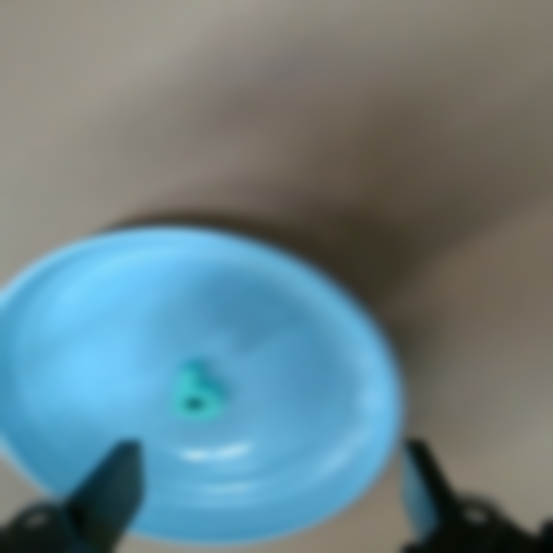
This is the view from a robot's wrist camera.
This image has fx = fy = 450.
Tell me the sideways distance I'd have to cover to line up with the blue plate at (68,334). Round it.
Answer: Best guess: 10cm left.
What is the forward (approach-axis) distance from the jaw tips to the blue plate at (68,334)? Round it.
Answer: Roughly 5cm ahead of the tips.
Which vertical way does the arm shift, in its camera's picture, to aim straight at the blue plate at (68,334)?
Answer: Up, in the camera frame.
